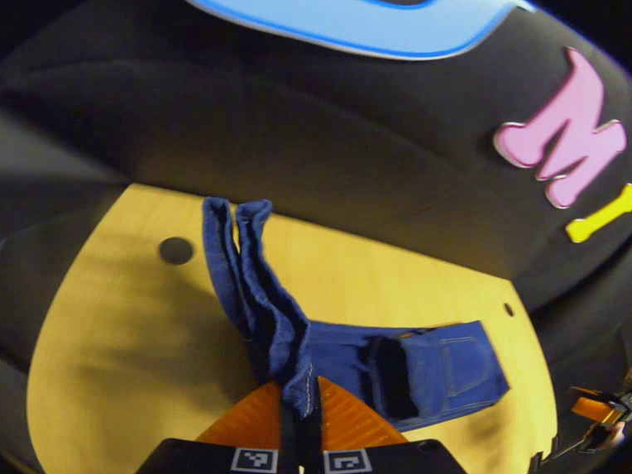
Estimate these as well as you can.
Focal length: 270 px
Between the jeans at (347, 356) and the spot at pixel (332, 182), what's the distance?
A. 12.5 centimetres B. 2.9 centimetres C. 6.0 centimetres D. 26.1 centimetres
D
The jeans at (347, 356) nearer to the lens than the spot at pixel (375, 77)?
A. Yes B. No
B
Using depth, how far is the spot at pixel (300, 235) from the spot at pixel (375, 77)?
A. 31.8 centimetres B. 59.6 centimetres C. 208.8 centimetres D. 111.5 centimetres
A
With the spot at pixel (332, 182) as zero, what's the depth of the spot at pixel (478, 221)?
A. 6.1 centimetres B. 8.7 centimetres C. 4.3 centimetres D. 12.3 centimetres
A
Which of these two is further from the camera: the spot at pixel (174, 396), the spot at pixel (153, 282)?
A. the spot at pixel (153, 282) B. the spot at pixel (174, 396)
A
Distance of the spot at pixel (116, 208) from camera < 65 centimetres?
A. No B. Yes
B
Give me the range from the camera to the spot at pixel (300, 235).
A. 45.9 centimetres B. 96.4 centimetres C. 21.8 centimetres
A
